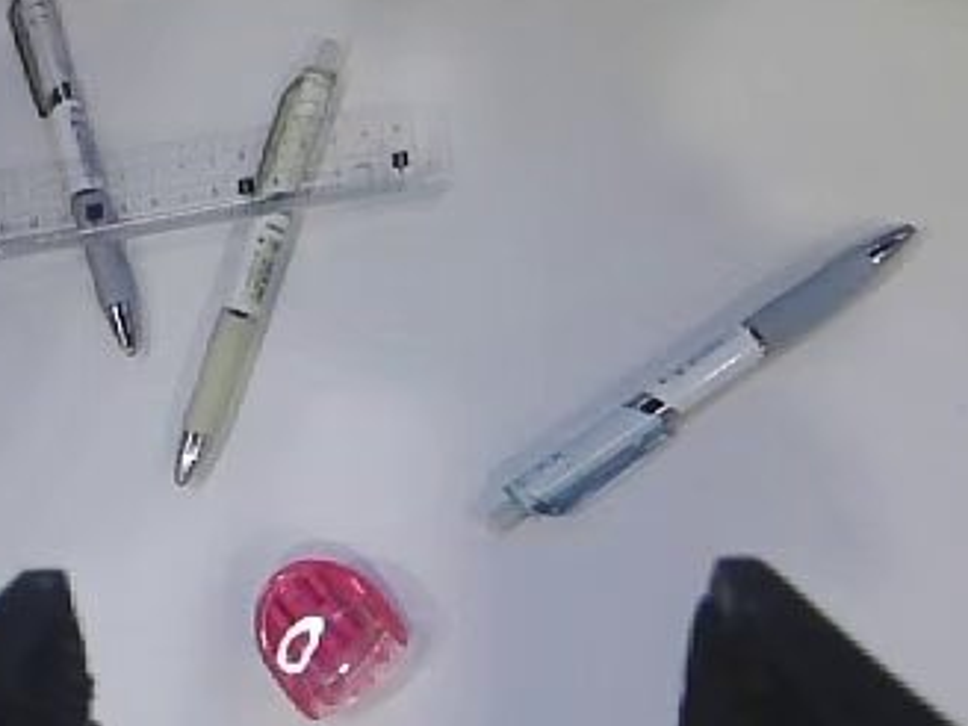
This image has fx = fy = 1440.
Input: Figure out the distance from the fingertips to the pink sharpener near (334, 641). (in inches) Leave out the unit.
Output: 11.5
